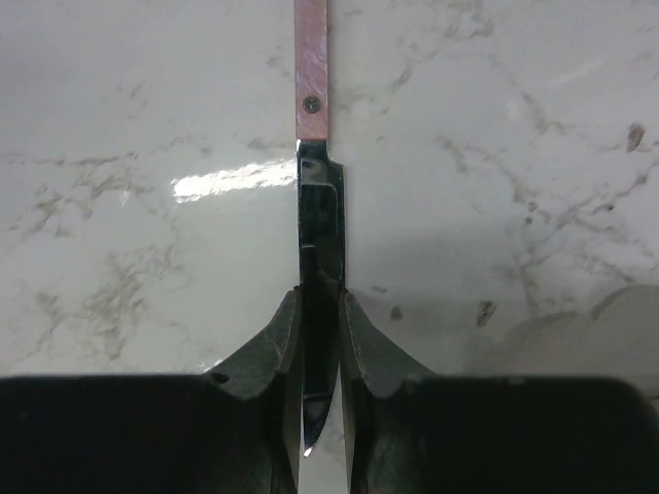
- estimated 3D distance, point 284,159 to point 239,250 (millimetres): 39
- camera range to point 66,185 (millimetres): 154
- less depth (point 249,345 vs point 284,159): point 249,345
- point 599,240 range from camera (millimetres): 150
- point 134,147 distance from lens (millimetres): 153
